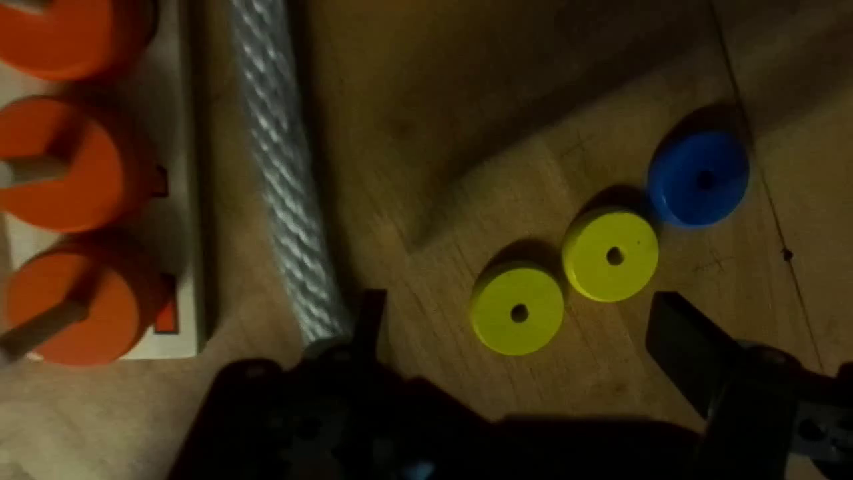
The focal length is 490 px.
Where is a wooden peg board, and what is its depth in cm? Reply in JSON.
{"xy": [155, 94], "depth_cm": 14.8}
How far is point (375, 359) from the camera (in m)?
0.118
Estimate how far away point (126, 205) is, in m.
0.141
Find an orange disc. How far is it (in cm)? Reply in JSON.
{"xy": [66, 131], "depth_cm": 12.9}
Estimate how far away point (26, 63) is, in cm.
12.4
